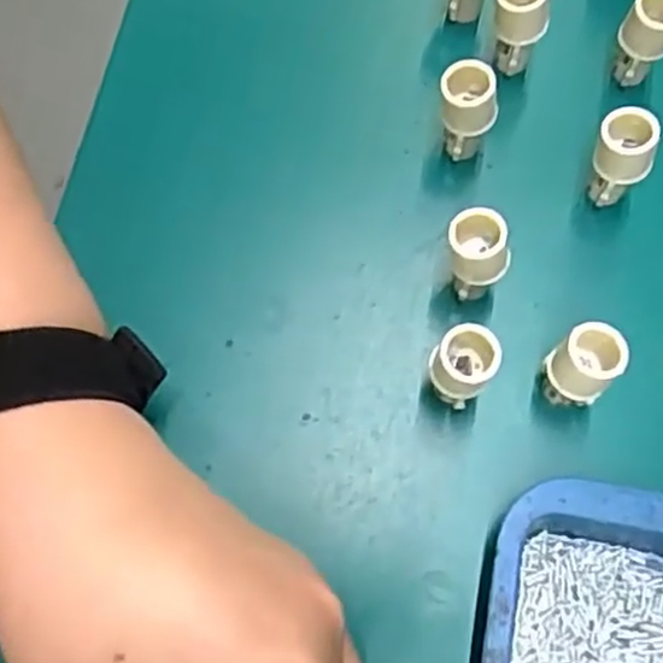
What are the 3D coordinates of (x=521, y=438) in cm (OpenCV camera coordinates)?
(6.7, 3.8, 28.6)

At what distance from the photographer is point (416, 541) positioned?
0.269m

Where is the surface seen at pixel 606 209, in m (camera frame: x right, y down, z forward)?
(0.105, -0.047, 0.304)

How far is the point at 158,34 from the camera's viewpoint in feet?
4.270

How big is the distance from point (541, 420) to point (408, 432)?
4.9 centimetres

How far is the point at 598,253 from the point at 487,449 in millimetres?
86

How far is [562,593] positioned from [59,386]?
0.542ft

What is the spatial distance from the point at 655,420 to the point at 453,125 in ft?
0.417

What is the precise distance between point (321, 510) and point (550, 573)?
0.077m

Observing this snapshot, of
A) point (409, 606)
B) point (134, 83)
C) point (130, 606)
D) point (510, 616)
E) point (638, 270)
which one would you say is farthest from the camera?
point (134, 83)

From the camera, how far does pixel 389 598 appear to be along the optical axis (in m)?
0.266

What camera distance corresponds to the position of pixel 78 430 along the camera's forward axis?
0.216 meters

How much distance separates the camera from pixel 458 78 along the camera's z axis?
11.10 inches

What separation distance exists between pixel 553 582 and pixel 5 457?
167mm

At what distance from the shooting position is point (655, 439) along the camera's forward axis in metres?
0.285

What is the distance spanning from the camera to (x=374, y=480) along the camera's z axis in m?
0.277

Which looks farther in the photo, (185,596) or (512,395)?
(512,395)

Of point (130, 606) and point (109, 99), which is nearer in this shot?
point (130, 606)

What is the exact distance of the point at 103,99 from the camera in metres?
1.437

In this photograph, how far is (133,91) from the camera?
4.478ft

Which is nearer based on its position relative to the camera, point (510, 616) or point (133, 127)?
point (510, 616)

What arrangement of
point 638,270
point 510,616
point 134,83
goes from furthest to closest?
point 134,83
point 638,270
point 510,616

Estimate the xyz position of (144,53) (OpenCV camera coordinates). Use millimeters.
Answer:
(-312, -463, 1347)
